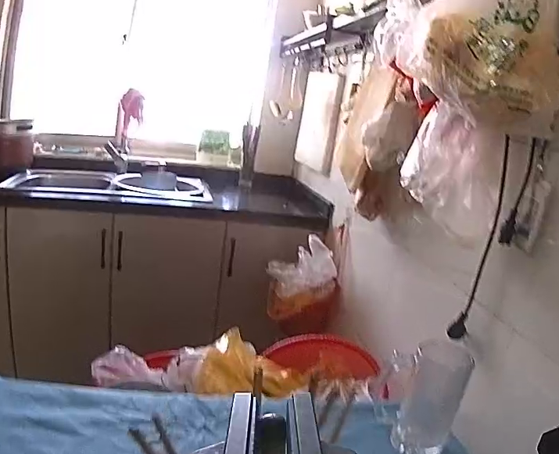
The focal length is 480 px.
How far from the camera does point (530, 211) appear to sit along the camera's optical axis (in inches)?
27.60

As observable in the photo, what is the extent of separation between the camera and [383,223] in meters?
1.229

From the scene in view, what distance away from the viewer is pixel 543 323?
64.9cm

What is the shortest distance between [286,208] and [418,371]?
111.4cm

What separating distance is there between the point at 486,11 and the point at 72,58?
1.829 metres

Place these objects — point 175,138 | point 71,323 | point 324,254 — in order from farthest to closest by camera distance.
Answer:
point 175,138
point 71,323
point 324,254

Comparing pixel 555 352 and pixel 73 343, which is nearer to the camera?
pixel 555 352

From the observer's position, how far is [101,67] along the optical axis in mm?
1934

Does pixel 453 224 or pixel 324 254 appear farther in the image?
pixel 324 254

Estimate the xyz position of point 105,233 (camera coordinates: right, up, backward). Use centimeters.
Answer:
(-55.7, -1.2, -147.4)

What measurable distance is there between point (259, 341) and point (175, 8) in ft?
4.765

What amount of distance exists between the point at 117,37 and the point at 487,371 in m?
1.913

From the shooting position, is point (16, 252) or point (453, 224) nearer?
point (453, 224)

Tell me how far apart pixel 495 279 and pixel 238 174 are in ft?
4.709

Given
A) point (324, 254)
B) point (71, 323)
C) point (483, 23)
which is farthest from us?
point (71, 323)

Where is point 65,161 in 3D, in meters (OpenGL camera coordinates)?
(-0.894, 0.294, -1.872)

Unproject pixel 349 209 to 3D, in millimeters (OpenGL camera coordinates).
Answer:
(215, 54, -1470)

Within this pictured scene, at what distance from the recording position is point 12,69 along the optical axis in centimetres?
182.5

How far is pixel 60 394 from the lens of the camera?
23.36 inches

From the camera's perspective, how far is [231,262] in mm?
1591

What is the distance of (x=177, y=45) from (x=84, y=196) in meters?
0.884

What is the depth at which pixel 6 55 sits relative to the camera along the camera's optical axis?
1.779 meters

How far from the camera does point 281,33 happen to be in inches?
76.98
